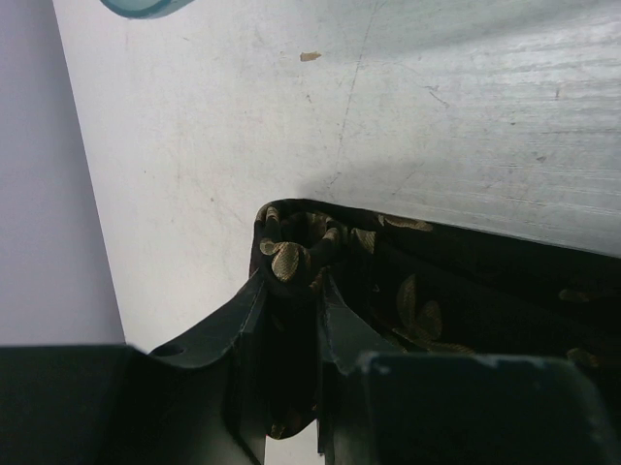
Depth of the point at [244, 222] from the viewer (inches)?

9.1

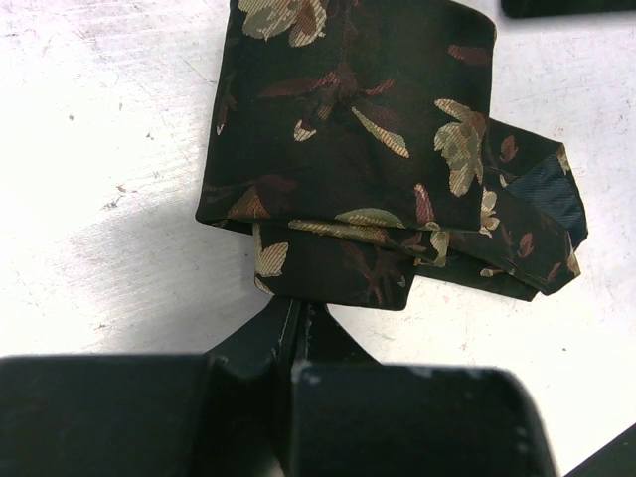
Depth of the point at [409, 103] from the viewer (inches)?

4.2

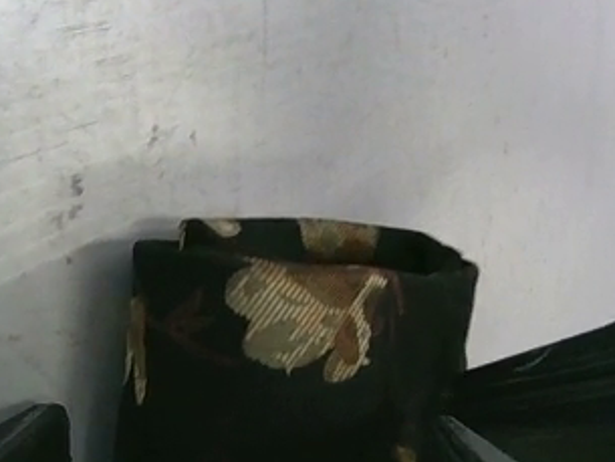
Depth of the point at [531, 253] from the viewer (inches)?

14.9

